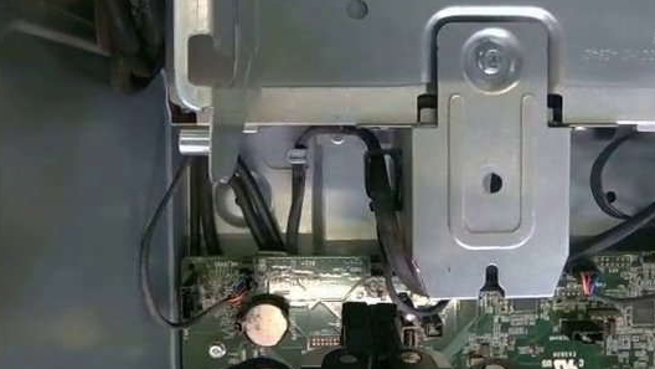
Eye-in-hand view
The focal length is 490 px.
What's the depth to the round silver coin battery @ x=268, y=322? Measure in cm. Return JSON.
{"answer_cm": 22.4}
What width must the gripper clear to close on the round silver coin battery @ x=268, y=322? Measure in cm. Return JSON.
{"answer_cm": 2.3}
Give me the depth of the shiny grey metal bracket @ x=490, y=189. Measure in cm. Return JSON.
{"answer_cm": 14.8}
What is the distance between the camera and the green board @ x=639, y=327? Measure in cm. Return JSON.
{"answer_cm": 23.4}
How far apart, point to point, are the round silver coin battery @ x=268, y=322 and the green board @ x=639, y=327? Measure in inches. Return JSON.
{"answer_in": 7.0}
